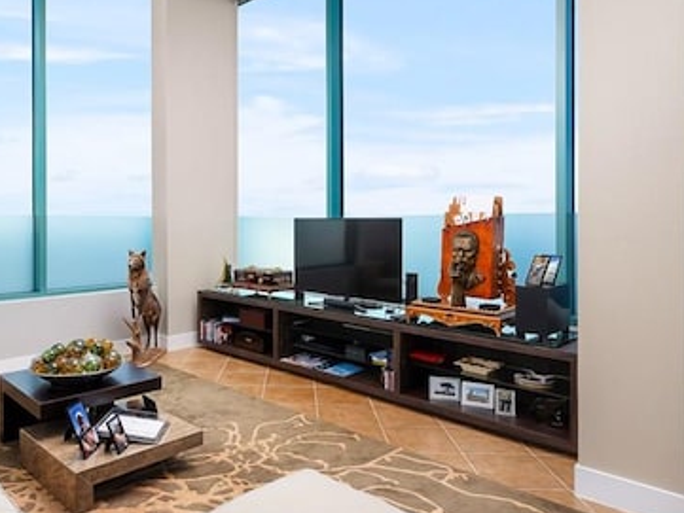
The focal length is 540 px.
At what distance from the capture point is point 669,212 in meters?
2.11

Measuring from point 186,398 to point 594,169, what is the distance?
2614 mm

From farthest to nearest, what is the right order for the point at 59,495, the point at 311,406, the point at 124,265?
the point at 124,265 > the point at 311,406 > the point at 59,495

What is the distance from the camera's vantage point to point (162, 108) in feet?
14.6

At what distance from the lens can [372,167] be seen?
4.13 meters

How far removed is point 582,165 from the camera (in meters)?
2.31

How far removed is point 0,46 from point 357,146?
2821 millimetres

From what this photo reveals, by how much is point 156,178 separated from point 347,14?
213 centimetres

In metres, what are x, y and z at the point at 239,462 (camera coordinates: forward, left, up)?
(2.54, 0.49, -0.96)

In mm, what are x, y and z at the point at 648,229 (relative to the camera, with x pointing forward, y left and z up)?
(2163, -1151, 108)

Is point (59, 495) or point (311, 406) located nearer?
point (59, 495)

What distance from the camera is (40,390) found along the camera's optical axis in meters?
2.34

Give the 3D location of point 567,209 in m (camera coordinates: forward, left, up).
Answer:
(3.17, -1.26, 0.28)

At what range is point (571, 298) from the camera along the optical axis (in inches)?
122

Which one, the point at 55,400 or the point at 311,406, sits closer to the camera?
the point at 55,400

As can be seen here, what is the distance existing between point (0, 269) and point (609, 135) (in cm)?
406

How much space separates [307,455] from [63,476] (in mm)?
1109

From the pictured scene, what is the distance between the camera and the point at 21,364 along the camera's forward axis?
3837 mm

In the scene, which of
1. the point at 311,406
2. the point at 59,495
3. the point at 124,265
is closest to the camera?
the point at 59,495

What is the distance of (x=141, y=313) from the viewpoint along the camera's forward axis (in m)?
4.24

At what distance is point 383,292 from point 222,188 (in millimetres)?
2085

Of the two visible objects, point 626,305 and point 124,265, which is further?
point 124,265

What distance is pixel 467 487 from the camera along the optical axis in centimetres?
241
